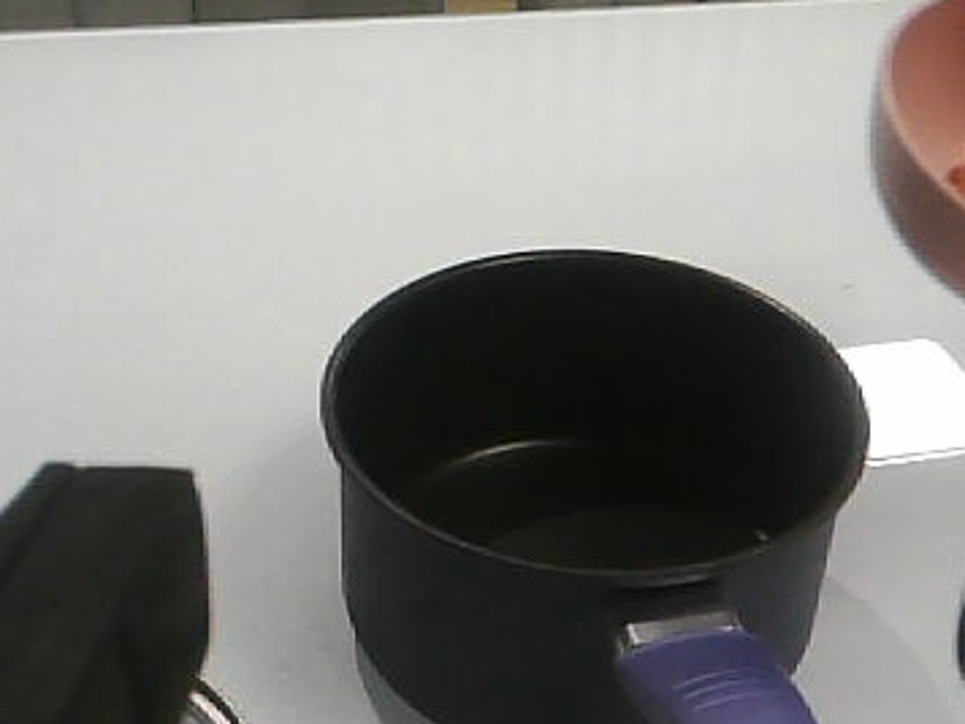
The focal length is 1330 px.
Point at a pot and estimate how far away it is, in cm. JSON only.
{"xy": [597, 451], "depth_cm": 51.3}
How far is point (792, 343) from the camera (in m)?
0.45
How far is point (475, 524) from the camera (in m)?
0.48
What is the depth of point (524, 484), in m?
0.50
